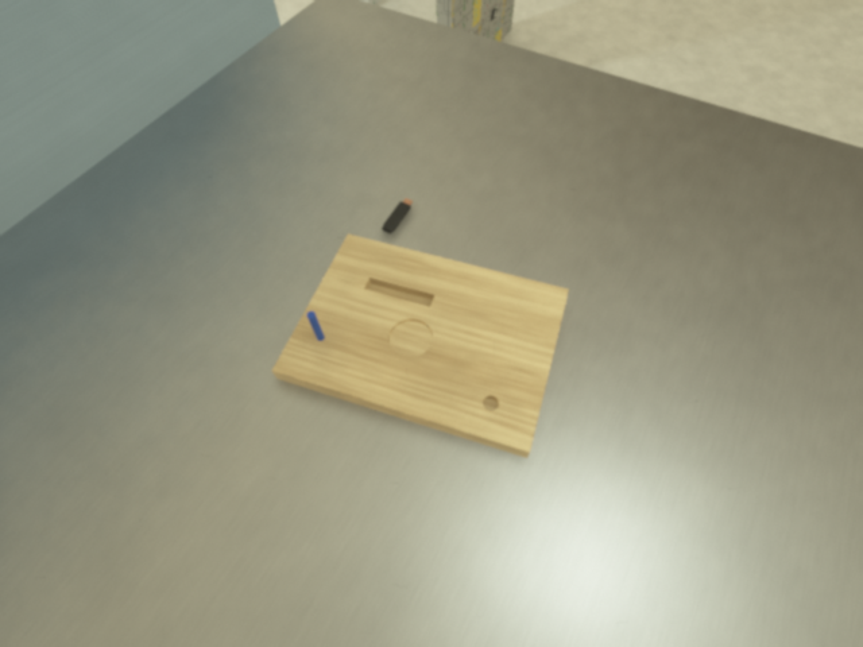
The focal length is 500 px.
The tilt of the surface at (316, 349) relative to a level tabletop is 0°.
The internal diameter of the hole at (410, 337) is 3.3 cm.
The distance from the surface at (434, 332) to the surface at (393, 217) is 12.9 cm.
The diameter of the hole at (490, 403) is 1.1 cm.
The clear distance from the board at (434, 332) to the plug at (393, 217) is 2.1 cm.
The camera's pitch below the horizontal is 59°.
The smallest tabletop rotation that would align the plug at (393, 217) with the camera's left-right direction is 63°.
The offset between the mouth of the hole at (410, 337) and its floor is 0.3 cm.
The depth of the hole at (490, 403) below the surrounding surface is 0.6 cm.
